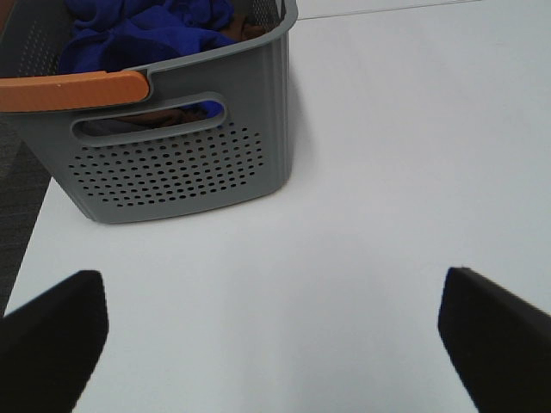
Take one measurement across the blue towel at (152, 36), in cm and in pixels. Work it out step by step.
Actual size ≈ 17.4 cm
Opposite edges: (73, 36), (225, 36)
Size in the image = 225 - 73 = 152 px
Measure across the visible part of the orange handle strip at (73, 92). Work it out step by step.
Actual size ≈ 2.4 cm
Opposite edges: (72, 74), (75, 107)
Size in the image = √((75 - 72)² + (107 - 74)²) = 33 px
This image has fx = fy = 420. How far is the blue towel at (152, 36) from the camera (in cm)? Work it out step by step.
Depth = focal length · actual size / size in the image = 420 · 17.4 / 152 = 48.1 cm
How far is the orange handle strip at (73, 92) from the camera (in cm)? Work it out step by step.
Depth = focal length · actual size / size in the image = 420 · 2.4 / 33 = 30.5 cm
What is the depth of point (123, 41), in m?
0.436
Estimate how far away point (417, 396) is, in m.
0.326
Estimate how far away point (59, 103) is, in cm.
30.6
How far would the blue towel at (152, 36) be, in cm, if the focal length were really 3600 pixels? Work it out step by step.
Depth = focal length · actual size / size in the image = 3600 · 17.4 / 152 = 412.1 cm
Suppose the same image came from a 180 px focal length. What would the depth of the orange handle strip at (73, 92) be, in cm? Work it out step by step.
Depth = focal length · actual size / size in the image = 180 · 2.4 / 33 = 13.1 cm
